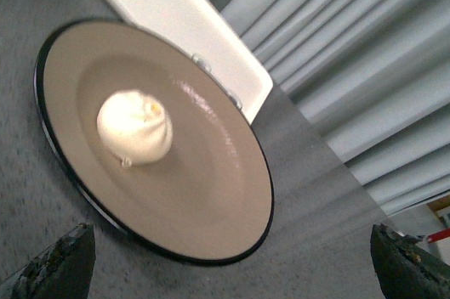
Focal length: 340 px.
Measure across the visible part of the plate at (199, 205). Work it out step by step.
True size: about 20.2 cm
Opposite edges: (62, 27), (243, 256)
Size in the image = sqrt((243 - 62)^2 + (256 - 27)^2) = 292 px
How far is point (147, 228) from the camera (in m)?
0.195
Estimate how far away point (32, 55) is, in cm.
27.0
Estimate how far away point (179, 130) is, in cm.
31.3
